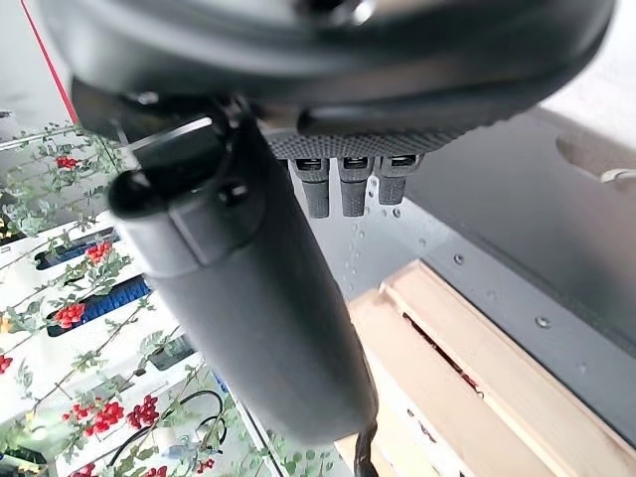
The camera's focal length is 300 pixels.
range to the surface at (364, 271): 49.2 cm
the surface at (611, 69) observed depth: 43.9 cm
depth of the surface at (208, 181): 5.4 cm
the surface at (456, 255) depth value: 33.3 cm
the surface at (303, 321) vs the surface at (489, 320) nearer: The surface at (303, 321)
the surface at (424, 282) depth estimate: 36.8 cm
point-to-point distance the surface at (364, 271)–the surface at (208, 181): 45.2 cm
